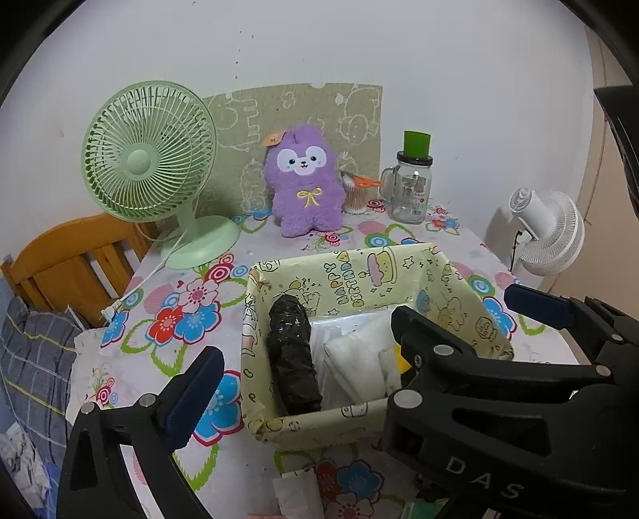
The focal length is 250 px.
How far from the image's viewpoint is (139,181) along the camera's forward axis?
24.2 cm

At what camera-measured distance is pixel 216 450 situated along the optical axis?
0.582ft

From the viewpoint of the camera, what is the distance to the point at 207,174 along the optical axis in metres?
0.31

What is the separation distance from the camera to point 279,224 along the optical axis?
49.0cm

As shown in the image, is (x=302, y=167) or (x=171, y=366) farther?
(x=302, y=167)

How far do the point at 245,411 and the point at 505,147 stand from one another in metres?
0.86

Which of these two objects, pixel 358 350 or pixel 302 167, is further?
pixel 302 167

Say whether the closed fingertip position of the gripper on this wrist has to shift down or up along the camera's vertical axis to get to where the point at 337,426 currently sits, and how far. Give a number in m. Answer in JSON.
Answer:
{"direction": "down", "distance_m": 0.047}

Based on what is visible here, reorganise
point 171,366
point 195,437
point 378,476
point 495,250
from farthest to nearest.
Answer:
point 495,250 → point 171,366 → point 195,437 → point 378,476

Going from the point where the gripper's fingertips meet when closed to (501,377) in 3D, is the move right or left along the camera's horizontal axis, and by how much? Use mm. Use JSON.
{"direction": "right", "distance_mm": 52}

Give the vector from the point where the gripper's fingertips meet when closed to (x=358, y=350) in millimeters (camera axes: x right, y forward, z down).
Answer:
(34, 87, 31)

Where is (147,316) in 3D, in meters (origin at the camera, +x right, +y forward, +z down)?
(-0.268, 0.306, 0.058)

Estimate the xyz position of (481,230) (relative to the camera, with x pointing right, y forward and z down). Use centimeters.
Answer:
(54.3, 70.3, -16.5)

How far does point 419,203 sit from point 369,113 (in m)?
0.23

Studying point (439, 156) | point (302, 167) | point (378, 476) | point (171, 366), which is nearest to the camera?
point (378, 476)

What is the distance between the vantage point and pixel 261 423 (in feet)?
0.38

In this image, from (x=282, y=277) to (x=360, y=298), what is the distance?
0.294 ft

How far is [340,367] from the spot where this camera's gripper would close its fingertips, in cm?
8.7

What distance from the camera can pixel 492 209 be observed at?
65.4cm

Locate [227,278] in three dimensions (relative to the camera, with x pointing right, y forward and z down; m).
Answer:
(-0.150, 0.368, 0.000)

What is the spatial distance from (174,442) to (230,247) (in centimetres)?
41.0

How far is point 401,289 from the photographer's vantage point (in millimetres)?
272

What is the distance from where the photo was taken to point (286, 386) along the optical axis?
0.17 m

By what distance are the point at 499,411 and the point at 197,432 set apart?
25.5 cm

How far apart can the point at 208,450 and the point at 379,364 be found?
187 millimetres

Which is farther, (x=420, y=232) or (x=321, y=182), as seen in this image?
(x=420, y=232)

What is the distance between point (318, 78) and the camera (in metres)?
0.38
